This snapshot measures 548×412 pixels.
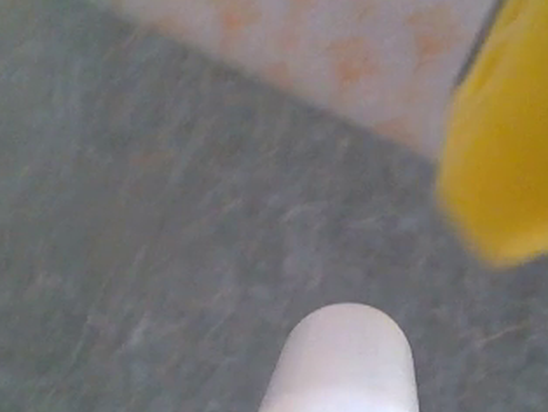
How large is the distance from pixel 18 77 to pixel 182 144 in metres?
0.157

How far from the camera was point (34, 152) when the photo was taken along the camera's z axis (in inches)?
21.78

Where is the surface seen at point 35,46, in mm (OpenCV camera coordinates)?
(-220, -146, 678)

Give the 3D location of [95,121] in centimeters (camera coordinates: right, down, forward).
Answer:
(-14.9, -7.0, 60.3)

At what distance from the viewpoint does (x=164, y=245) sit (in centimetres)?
50.0

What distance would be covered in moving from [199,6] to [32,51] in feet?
0.640

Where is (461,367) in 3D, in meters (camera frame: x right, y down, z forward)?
(0.132, 0.113, 0.464)

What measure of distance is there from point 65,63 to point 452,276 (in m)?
0.403

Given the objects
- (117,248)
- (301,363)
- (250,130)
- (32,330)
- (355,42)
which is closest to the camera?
(301,363)

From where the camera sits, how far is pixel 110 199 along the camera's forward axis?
1.734ft

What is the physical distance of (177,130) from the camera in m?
0.621

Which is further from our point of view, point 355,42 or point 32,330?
point 355,42

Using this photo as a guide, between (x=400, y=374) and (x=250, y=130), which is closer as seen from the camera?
(x=400, y=374)

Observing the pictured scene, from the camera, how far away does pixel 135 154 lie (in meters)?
0.580

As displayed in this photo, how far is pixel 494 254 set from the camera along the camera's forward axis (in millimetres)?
99

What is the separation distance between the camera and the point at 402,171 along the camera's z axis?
64.7 centimetres

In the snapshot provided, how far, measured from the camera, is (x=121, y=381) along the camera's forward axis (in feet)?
1.317

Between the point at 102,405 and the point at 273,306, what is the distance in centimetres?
13.8

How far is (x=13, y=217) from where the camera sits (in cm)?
49.1

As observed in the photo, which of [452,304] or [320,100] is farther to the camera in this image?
[320,100]

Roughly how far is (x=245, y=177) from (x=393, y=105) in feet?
0.725

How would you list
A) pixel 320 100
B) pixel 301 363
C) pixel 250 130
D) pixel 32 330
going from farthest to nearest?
pixel 320 100, pixel 250 130, pixel 32 330, pixel 301 363

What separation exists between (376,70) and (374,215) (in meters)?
0.200
